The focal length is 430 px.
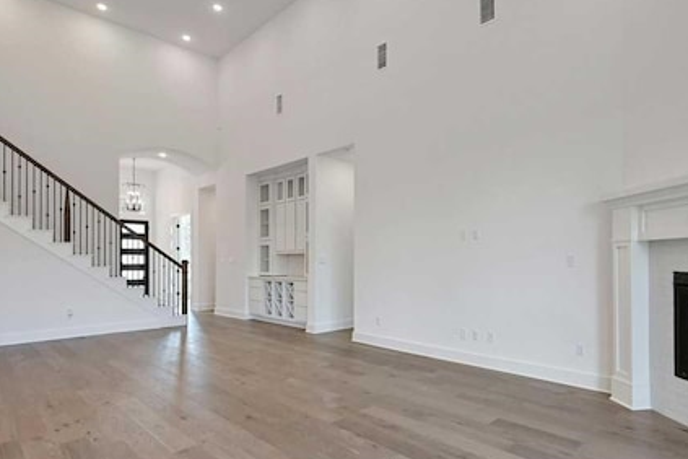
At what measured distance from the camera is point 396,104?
5598 millimetres

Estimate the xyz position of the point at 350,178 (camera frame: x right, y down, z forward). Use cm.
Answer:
(16, -84, 736)

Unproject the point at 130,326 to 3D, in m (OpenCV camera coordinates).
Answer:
(-3.38, 1.59, 7.26)

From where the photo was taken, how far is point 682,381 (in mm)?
2749

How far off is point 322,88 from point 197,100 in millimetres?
3837

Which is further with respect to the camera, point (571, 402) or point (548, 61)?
point (548, 61)

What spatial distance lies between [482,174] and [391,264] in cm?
173

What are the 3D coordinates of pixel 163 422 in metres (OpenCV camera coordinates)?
(-1.23, 1.35, 3.07)

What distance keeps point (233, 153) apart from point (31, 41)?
356cm

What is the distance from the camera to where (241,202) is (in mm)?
8868

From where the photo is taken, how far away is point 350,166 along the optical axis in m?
7.38

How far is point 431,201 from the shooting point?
506 centimetres

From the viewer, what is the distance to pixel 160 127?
29.8 ft

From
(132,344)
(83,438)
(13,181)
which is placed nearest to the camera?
(83,438)

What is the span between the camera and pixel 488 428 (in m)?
2.74

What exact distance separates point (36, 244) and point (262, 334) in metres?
3.39

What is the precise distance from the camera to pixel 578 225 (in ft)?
12.1

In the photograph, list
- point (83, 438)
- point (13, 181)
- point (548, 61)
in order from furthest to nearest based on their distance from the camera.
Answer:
point (13, 181) > point (548, 61) > point (83, 438)

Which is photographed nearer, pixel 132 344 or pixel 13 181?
pixel 132 344

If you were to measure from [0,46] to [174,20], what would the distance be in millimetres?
2696

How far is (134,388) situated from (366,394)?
2079 millimetres

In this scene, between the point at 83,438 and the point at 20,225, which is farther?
the point at 20,225

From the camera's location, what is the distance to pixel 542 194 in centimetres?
397
